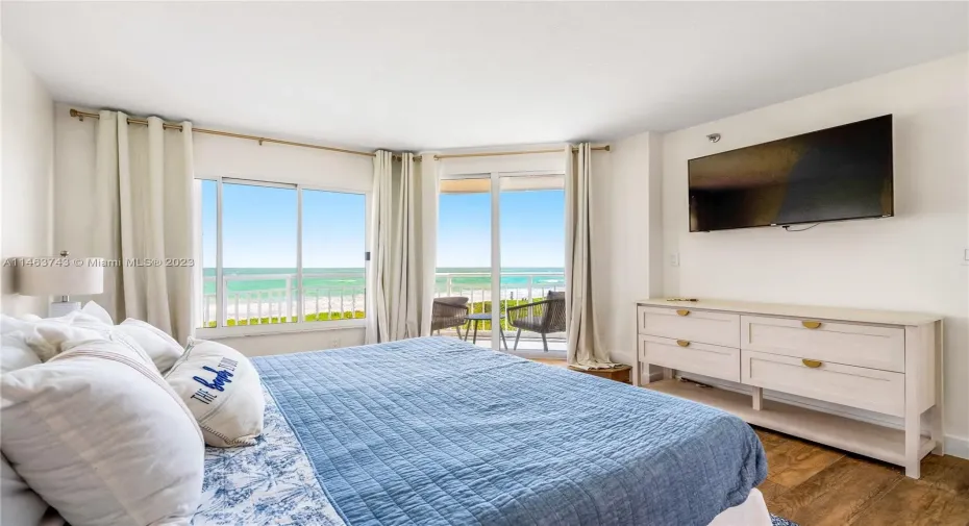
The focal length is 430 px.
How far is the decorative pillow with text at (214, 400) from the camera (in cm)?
125.9
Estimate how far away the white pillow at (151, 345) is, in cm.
150.1
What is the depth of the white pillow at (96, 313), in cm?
175.4
